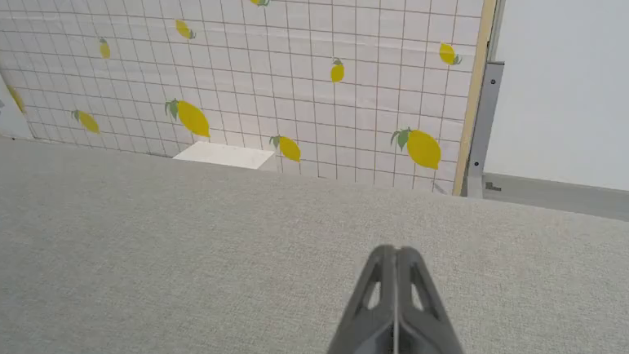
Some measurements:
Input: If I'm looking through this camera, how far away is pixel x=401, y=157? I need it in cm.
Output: 88.8 cm
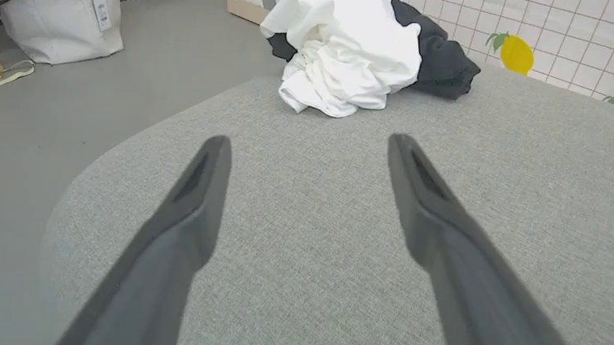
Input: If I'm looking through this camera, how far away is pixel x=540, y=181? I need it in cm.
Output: 32.5 cm
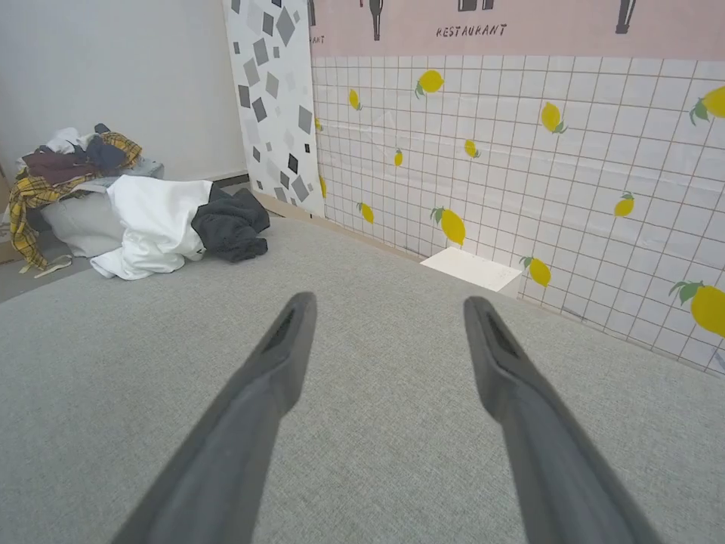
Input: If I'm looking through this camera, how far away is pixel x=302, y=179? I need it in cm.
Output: 138.5 cm
